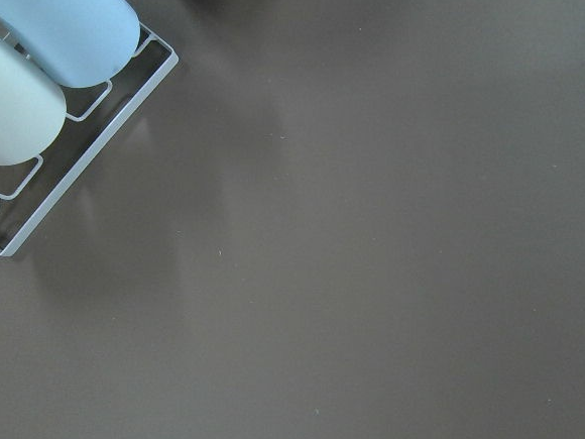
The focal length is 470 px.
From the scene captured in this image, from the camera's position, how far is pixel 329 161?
0.399 metres

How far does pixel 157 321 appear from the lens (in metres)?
0.391

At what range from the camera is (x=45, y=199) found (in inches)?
15.97

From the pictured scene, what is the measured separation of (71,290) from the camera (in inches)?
15.72

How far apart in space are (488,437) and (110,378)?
0.306 m

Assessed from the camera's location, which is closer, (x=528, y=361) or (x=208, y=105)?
(x=528, y=361)

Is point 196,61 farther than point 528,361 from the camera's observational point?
Yes

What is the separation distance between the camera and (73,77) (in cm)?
32.2

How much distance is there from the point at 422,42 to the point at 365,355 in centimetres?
27.1

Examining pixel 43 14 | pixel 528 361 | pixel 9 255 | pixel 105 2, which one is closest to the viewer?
pixel 43 14

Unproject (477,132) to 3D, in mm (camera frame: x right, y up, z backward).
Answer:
(157, 73, -394)

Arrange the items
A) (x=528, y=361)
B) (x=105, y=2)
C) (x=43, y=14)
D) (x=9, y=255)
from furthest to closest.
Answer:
(x=9, y=255) → (x=528, y=361) → (x=105, y=2) → (x=43, y=14)

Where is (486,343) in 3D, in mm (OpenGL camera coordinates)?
(155, -99, -369)

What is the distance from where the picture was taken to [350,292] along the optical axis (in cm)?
38.3

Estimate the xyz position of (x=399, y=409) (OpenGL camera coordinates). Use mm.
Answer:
(85, -150, -367)

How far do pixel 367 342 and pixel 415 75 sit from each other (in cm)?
23.0

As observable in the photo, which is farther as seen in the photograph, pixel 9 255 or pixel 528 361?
pixel 9 255

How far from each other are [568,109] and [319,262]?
9.74 inches

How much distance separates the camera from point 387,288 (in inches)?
15.00

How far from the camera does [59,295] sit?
1.310ft

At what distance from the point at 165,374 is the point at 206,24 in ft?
0.999

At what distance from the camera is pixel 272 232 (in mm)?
394

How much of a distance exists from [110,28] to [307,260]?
0.723 feet
